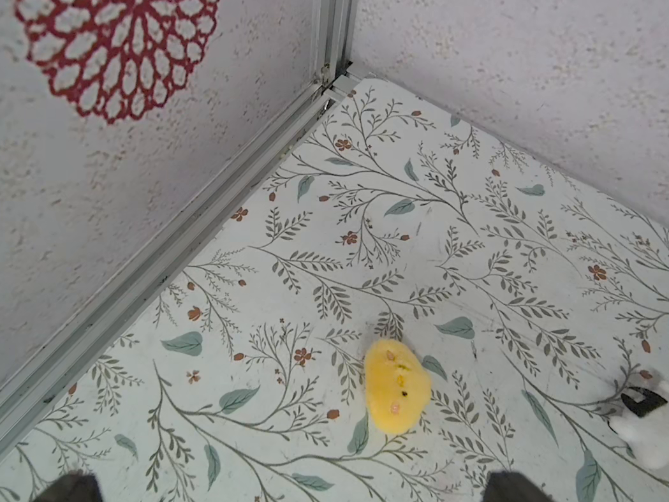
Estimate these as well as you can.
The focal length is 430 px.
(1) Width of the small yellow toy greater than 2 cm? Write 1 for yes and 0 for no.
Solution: 1
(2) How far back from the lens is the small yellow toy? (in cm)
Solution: 30.7
